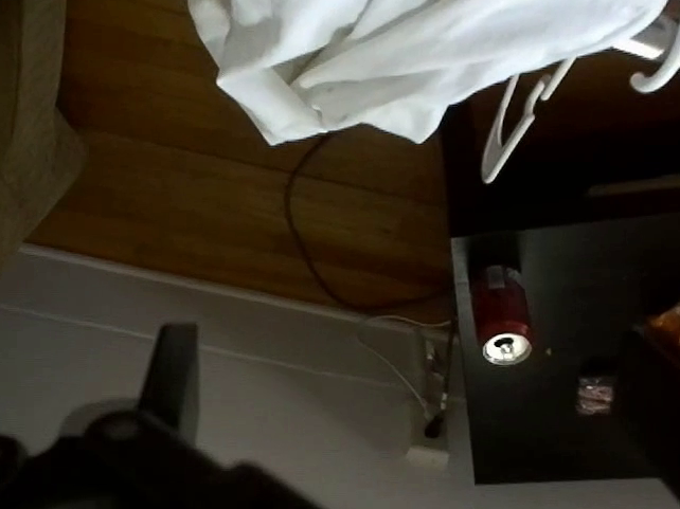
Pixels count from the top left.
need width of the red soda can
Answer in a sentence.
The red soda can measures 0.061 m across.

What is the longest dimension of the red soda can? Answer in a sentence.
The span of the red soda can along its longest direction is 0.124 m.

